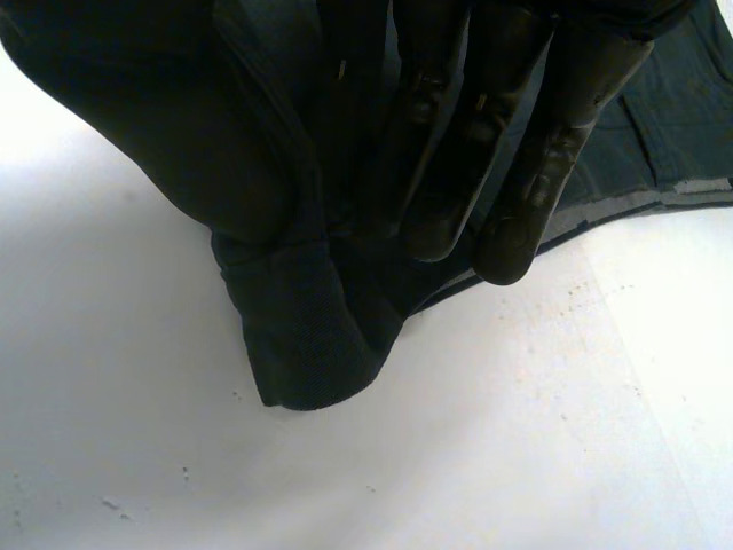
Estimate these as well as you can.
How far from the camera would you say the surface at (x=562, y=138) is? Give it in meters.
0.108

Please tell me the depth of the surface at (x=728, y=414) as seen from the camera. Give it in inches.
9.1

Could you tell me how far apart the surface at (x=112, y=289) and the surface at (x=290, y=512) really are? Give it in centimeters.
7.6

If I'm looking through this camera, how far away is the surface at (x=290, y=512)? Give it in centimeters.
12.3

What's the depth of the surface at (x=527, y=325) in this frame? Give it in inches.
7.1

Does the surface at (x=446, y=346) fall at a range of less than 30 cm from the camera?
yes

